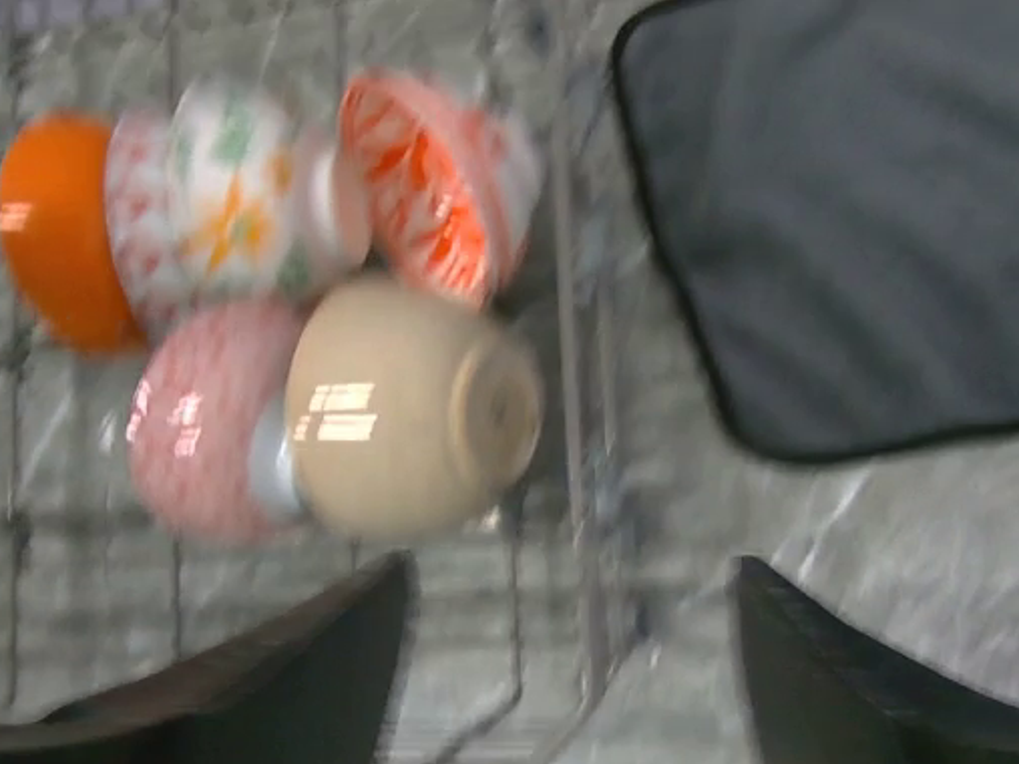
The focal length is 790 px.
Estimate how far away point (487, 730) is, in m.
0.43
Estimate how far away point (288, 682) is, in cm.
9.2
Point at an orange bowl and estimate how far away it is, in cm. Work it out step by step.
Position in the image: (51, 224)
Endpoints: (42, 119), (80, 351)
Size in pixels = √((80 - 42)² + (351 - 119)²) = 235 px
True size ≈ 10.5 cm
Distance = focal length × true size / size in pixels = 790 × 10.5 / 235 = 35.3 cm
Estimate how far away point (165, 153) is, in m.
0.34
